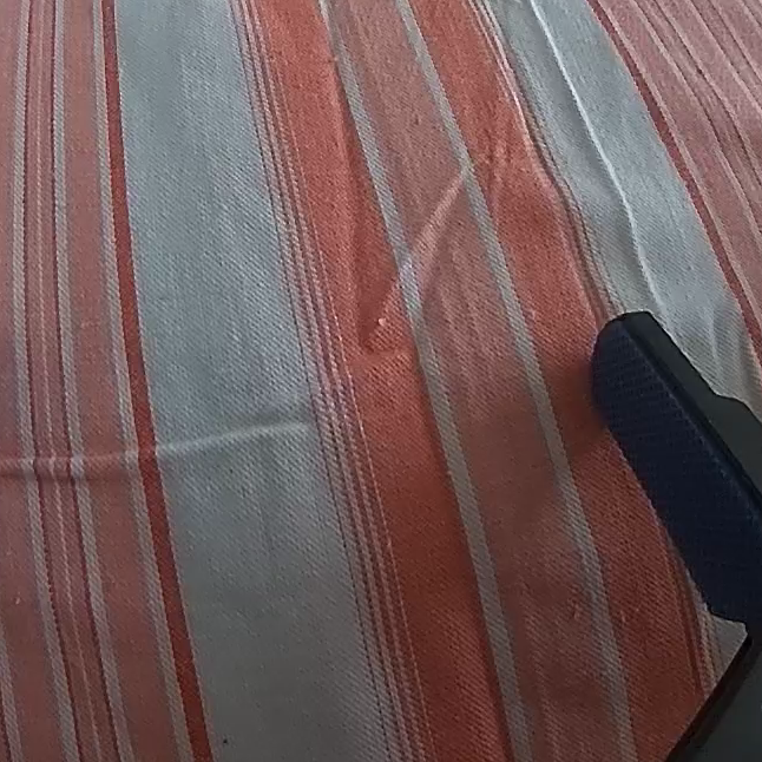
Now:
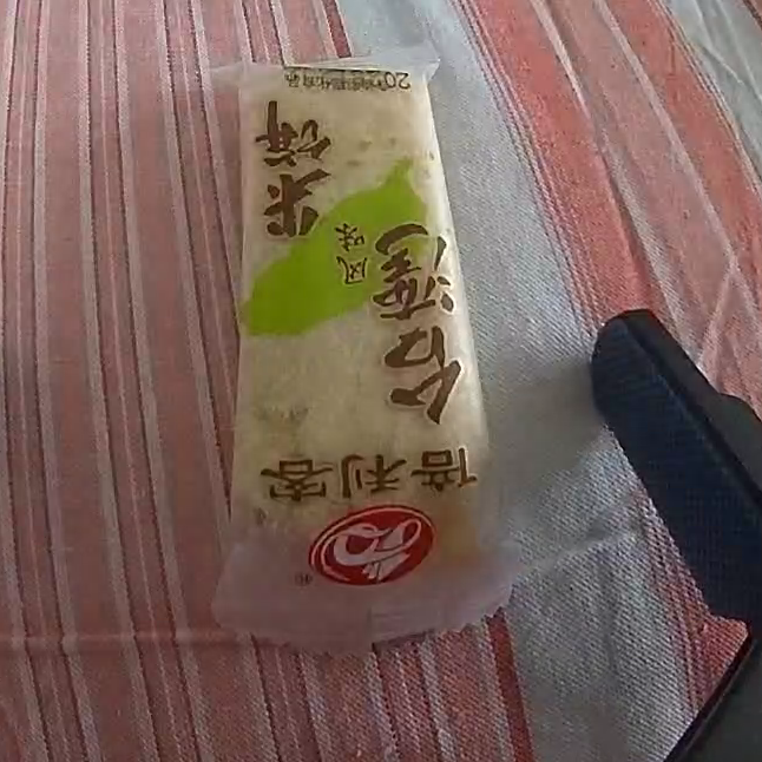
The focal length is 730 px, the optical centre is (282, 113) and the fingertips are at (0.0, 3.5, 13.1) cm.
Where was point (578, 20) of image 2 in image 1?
out of view
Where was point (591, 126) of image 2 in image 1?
[330, 36]
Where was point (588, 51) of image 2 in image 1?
out of view
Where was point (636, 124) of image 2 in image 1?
[379, 36]
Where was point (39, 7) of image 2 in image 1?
out of view
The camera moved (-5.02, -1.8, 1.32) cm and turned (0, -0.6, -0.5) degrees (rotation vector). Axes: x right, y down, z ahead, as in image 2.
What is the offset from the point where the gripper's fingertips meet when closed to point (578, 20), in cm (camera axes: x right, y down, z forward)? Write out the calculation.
Match in image 1: out of view, so can't triangulate
Depth: about 15.2 cm
Right of the camera: about 6.6 cm
Down from the camera: about -2.1 cm
Offset = (right, down, depth) - fingertips = (6.6, -2.1, 15.2) - (0.0, 3.5, 13.1) = (6.6, -5.6, 2.1) cm
Between the fingers? no
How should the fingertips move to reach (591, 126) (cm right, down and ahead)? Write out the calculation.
Match in image 1: (330, 36)
Lens distortion: too large to triangulate
Depth: about 13.6 cm
Right of the camera: about 6.2 cm
Down from the camera: about 0.3 cm
Offset = (right, down, depth) - fingertips = (6.2, 0.3, 13.6) - (0.0, 3.5, 13.1) = (6.2, -3.2, 0.5) cm
Between the fingers? no
